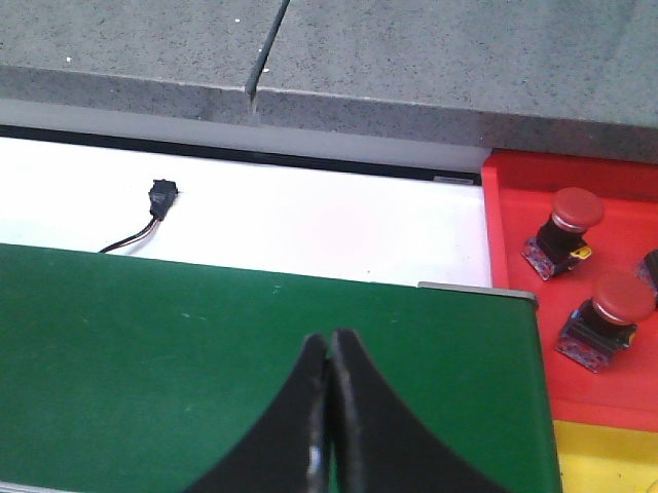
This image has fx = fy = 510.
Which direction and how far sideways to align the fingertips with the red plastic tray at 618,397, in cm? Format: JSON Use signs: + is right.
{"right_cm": 20.2}
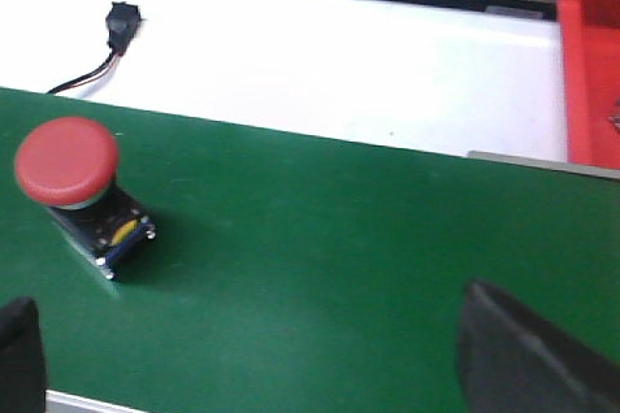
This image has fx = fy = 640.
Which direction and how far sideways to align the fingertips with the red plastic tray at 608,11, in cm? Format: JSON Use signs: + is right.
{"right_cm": 23.6}
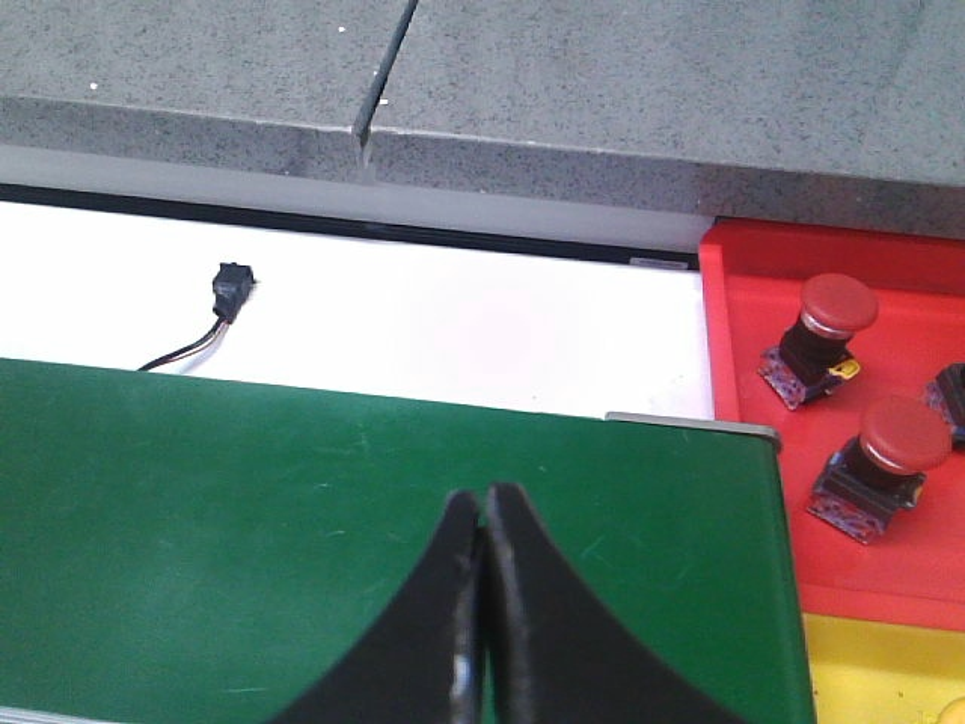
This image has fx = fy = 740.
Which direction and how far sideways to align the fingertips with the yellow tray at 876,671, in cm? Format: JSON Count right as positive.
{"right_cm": 17.4}
